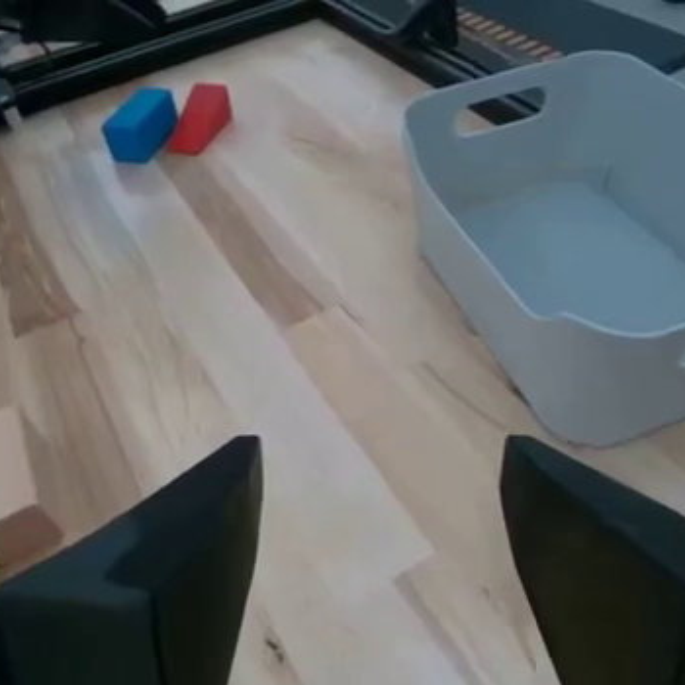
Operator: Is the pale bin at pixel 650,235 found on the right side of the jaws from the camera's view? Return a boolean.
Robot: True
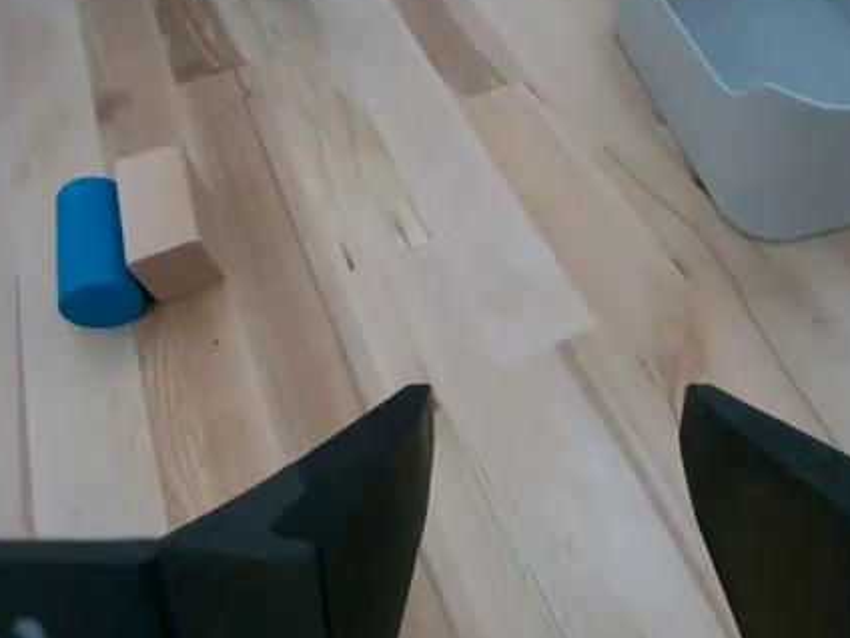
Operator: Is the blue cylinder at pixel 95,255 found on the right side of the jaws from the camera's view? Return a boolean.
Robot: False
